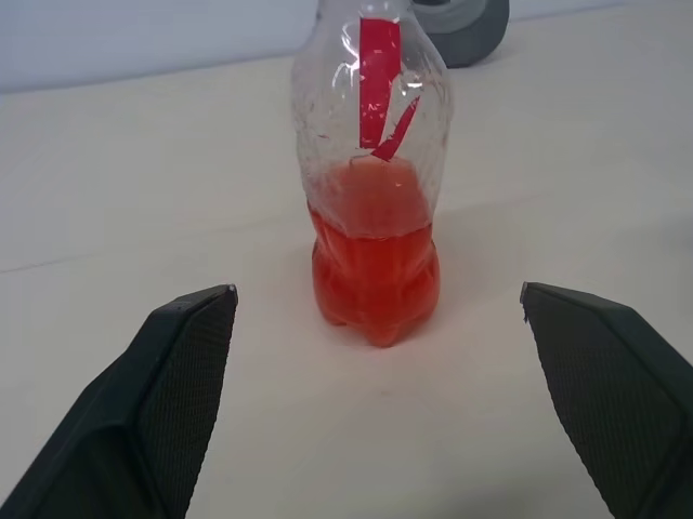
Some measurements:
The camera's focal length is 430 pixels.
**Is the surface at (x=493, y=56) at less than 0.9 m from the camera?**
Yes

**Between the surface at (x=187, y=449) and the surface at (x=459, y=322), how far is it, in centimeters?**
15.5 cm

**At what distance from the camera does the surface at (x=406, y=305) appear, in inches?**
7.3 in

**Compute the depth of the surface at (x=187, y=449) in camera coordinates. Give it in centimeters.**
7.2 cm

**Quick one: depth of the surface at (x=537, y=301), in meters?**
0.097 m

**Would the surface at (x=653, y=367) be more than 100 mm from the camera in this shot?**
No

